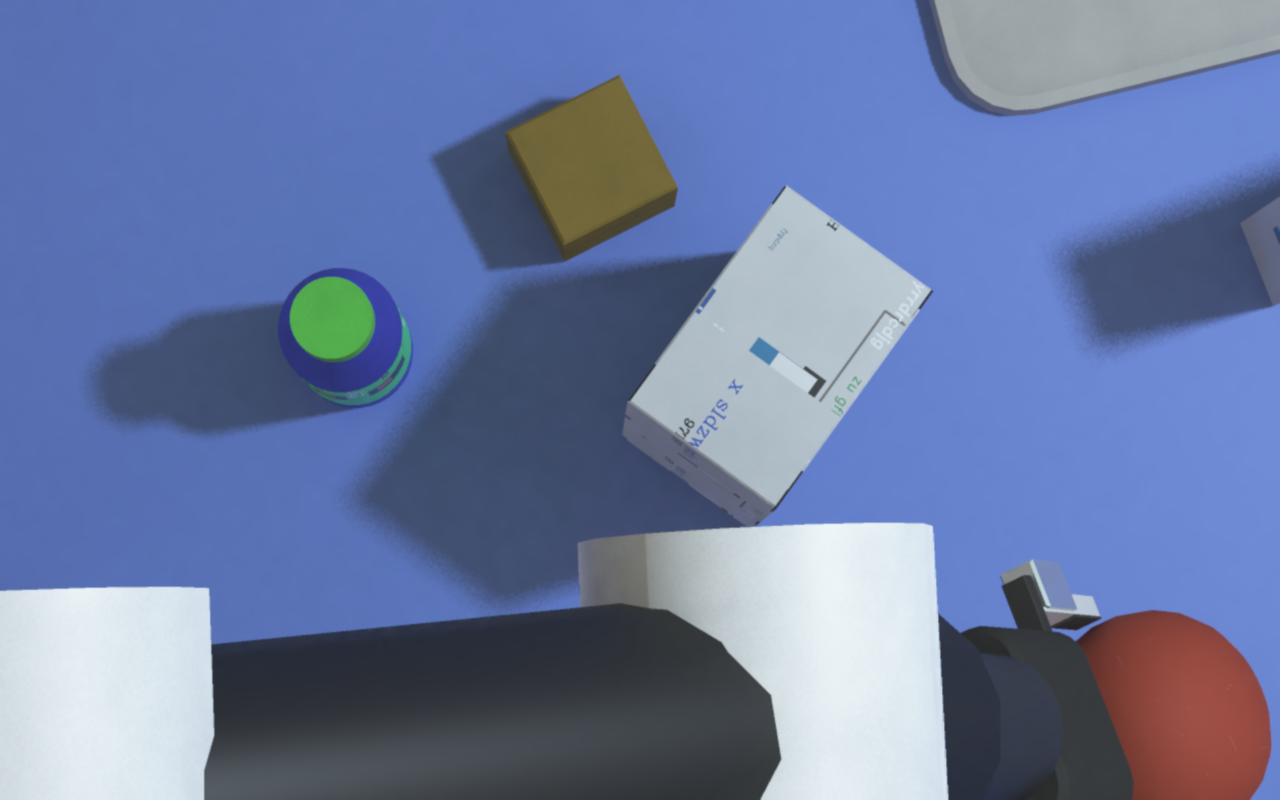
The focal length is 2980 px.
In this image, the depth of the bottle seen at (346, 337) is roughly one hundred eight centimetres.
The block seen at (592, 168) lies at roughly one hundred sixteen centimetres from the camera.
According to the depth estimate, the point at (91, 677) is sixty-two centimetres from the camera.
